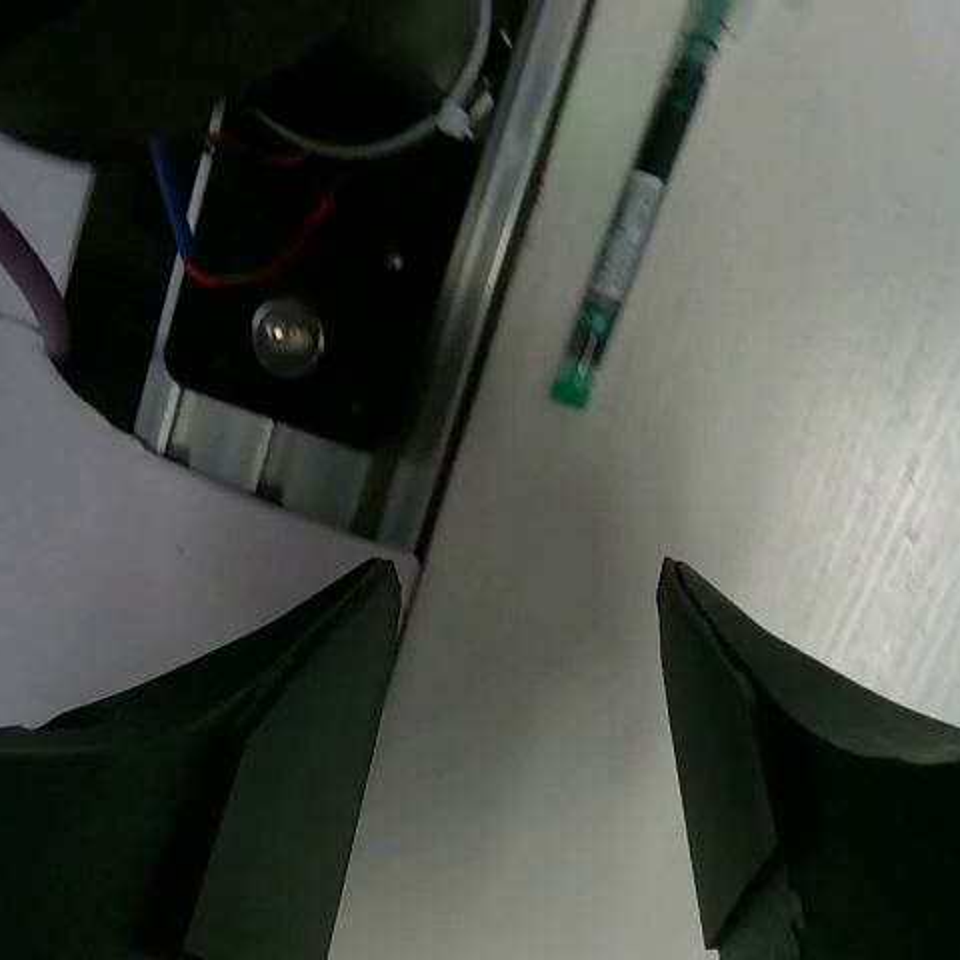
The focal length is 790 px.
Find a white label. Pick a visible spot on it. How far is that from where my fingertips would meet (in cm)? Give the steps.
Where the fingertips would meet: pixel (527, 579), depth ≈ 14.9 cm
White label: pixel (643, 195), depth ≈ 19.2 cm
Ahead = object depth - fingertip depth = 19.2 - 14.9 = 4.3 cm
Right of the fingertips ≈ 2.7 cm
Down from the fingertips ≈ -8.9 cm
Straight-line distance = √(ahead² + right² + down²) = √(4.3² + 2.7² + (-8.9)²) = 10.2 cm
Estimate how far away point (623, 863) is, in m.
0.21
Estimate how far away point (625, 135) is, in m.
0.20
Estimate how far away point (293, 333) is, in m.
0.20
